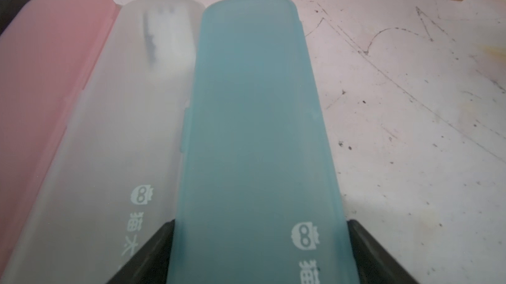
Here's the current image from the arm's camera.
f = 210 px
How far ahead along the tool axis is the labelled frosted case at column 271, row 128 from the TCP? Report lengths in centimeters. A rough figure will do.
About 3 centimeters.
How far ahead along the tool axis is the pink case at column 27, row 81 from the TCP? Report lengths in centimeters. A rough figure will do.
About 8 centimeters.
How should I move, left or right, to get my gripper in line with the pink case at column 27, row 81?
Left, judging by the image.
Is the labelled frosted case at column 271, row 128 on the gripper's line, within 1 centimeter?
no
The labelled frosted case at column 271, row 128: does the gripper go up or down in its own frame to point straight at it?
It's up.
